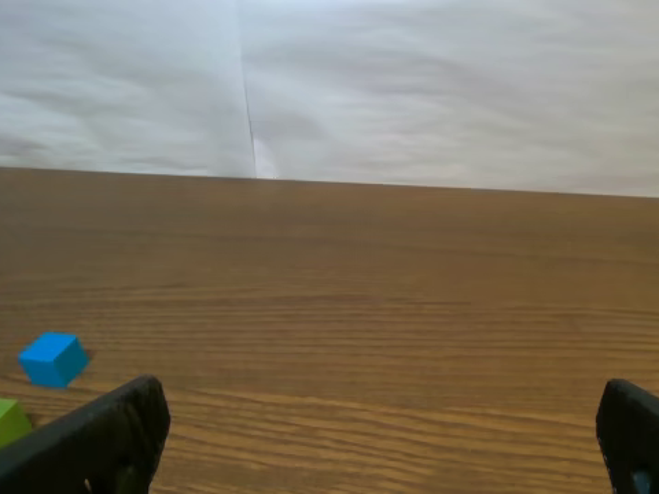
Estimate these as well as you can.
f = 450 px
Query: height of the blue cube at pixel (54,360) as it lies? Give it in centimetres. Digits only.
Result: 2.7
